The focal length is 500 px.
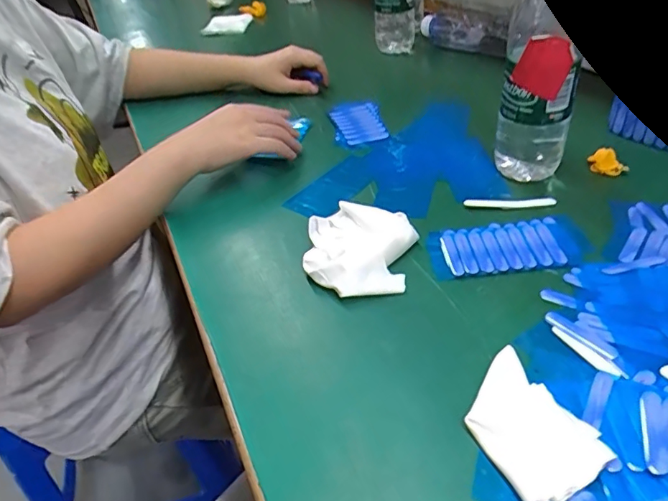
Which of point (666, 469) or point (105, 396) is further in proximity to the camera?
point (105, 396)

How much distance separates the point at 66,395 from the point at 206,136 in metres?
0.339

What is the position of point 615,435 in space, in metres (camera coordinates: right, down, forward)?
(0.159, 0.104, 0.281)

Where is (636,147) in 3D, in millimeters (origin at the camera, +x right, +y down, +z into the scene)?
(326, -111, 535)

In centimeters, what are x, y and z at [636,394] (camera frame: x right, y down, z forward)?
(18.1, 8.7, 29.9)

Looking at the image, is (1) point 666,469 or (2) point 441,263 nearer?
(1) point 666,469

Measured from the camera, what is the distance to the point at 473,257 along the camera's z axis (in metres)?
0.416

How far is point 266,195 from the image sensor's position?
53.9 cm

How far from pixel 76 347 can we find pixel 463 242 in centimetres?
43.2

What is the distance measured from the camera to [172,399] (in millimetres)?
650

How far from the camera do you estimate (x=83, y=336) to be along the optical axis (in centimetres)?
56.0

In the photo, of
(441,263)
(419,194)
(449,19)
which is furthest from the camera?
(449,19)

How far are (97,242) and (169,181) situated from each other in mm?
93

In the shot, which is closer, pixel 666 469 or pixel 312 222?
pixel 666 469

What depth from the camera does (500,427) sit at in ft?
0.963

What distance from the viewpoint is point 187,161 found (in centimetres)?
50.6

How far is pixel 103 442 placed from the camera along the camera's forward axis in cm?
62.0

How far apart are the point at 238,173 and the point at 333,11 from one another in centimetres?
91.7

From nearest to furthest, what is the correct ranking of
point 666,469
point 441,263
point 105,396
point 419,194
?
point 666,469, point 441,263, point 419,194, point 105,396

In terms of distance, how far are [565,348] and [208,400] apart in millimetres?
492

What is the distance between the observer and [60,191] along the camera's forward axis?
52.2 cm

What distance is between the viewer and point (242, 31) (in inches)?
42.97

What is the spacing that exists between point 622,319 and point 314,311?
0.730 feet
